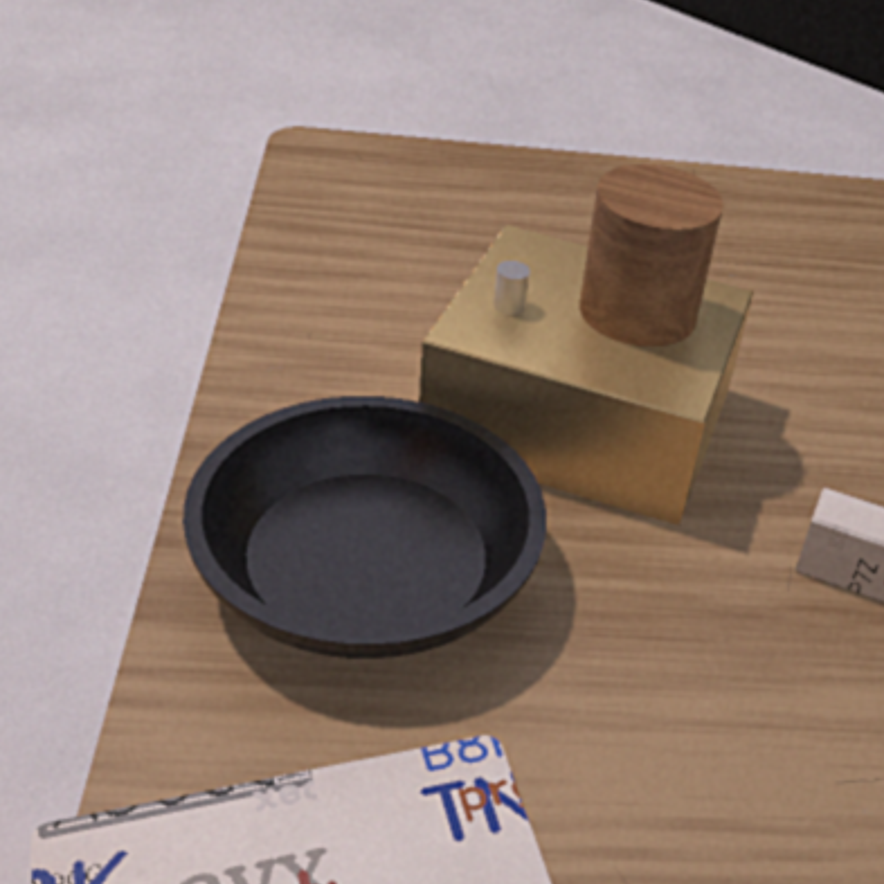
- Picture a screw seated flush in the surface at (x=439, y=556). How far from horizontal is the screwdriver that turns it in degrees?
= 90
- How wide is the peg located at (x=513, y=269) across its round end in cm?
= 0.8
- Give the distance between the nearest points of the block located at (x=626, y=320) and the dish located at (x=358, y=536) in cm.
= 0.5
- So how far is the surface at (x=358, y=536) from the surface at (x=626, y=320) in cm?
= 7.9
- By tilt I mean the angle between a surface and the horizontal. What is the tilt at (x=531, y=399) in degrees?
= 90
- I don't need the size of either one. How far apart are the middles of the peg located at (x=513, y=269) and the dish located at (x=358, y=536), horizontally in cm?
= 6.6
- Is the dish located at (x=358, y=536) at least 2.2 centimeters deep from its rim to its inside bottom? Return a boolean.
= False
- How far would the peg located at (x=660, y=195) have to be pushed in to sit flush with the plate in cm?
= 3.2
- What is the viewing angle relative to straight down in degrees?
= 50
